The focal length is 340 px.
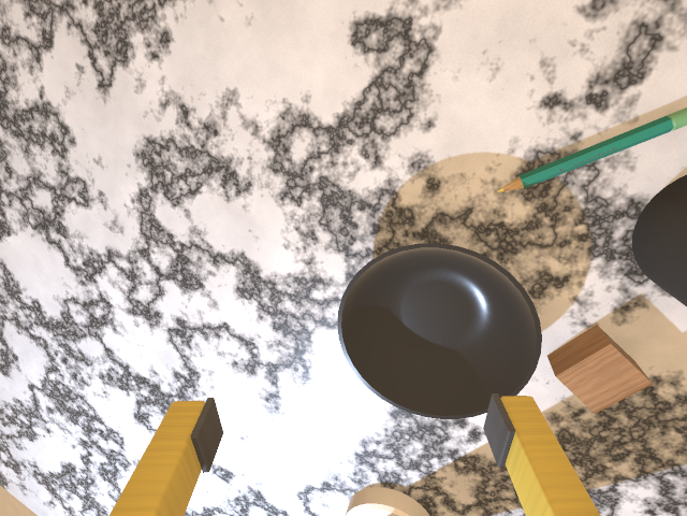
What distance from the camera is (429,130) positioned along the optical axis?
0.727 ft

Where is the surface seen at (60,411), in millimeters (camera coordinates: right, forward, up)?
(-374, 476, -204)

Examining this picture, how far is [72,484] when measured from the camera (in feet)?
1.753

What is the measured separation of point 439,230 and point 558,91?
0.349 feet

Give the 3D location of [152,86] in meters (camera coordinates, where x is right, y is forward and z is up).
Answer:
(-0.147, 0.275, 0.134)

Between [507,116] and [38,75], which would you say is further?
[38,75]

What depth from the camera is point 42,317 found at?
0.419m

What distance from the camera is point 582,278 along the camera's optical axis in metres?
0.221

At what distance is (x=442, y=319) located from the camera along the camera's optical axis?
25.7 centimetres

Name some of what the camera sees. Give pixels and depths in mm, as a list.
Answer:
- pencil [603,148]: 188 mm
- block [597,370]: 213 mm
- bowl [439,330]: 261 mm

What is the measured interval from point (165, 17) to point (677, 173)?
0.349 m

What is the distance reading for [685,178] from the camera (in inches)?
7.18

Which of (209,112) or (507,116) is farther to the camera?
(209,112)

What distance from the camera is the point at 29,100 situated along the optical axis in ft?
1.044

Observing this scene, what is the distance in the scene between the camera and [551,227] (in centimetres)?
21.7

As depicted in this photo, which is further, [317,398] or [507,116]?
[317,398]

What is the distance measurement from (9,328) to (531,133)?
606 millimetres

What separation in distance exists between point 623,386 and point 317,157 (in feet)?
0.837
